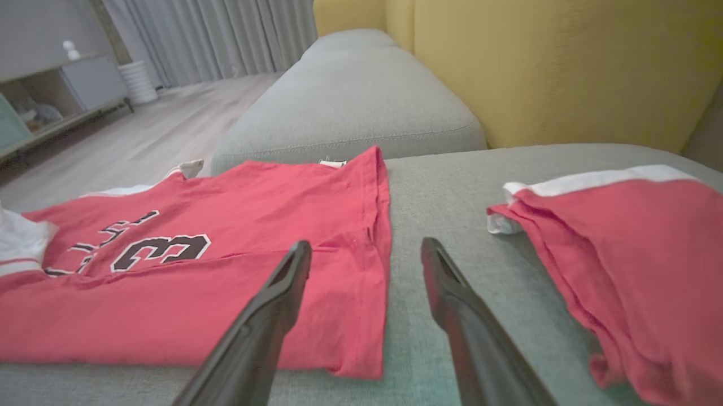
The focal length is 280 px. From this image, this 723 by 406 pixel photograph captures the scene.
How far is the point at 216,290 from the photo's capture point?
0.574 feet

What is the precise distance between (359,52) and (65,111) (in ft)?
7.554

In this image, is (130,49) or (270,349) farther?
(130,49)

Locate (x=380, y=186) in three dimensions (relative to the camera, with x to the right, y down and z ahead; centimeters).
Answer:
(1.9, -3.9, 27.7)

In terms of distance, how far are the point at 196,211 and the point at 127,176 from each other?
145.3 centimetres

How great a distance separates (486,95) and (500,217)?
488mm

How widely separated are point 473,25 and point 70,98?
269.5 cm

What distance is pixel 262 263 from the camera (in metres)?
0.186

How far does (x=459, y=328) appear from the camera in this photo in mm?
73

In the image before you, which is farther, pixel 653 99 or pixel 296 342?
pixel 653 99

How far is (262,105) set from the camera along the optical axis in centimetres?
68.1

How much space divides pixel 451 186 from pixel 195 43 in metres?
3.836

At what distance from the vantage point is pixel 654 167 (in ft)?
0.638

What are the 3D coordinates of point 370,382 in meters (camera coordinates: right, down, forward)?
(0.004, 0.077, 0.136)

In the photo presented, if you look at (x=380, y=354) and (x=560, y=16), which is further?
(x=560, y=16)

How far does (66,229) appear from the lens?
0.927 feet

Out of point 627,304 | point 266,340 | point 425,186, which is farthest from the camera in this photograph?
point 425,186

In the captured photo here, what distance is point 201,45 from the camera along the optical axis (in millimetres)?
2976

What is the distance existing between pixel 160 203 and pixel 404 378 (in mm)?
315

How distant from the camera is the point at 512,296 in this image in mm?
165

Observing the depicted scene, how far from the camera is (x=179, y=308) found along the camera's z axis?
17.1 cm

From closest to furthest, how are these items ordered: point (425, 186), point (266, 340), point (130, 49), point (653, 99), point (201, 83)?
point (266, 340) < point (425, 186) < point (653, 99) < point (130, 49) < point (201, 83)

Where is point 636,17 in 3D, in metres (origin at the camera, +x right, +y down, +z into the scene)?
(0.355, -0.270, 0.333)
